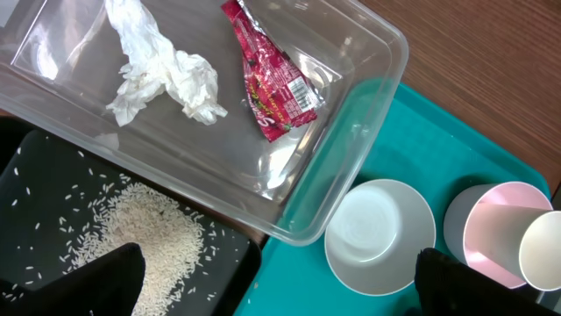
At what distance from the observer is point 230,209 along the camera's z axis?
0.217m

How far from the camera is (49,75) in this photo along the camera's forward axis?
27.5cm

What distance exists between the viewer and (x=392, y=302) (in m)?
0.343

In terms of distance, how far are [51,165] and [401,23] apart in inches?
16.06

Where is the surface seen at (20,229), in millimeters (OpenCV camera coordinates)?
(-257, 70, 279)

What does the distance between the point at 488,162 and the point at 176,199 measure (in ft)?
1.233

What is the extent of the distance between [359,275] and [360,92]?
0.197 metres

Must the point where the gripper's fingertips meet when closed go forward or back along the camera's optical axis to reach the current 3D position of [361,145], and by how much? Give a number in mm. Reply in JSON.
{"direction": "forward", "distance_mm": 123}

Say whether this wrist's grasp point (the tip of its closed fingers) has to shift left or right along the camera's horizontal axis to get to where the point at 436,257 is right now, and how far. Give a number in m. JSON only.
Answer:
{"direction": "right", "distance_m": 0.048}

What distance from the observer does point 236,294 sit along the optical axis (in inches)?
12.39

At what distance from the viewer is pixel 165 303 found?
303 mm

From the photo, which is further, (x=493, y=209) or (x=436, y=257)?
(x=493, y=209)

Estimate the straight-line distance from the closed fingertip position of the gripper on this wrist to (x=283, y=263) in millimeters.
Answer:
240

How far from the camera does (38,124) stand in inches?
7.71

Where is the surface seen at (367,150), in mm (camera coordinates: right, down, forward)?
(66, -6, 218)

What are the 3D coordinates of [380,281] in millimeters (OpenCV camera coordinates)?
(108, 132, 307)

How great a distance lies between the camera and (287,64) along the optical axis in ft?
0.922

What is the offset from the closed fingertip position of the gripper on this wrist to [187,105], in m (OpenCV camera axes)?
(-0.082, -0.081, 0.157)

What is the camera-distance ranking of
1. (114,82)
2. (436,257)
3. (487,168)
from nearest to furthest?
(436,257)
(114,82)
(487,168)

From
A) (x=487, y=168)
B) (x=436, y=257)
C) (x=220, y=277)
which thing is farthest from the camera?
(x=487, y=168)

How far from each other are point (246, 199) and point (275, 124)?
89 millimetres

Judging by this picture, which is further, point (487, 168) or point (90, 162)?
point (487, 168)

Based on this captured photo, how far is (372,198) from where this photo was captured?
0.327 meters

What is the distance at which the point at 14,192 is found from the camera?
0.276m

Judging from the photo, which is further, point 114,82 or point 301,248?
point 301,248

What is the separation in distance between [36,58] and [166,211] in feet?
0.634

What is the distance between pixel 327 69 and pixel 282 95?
7.1 centimetres
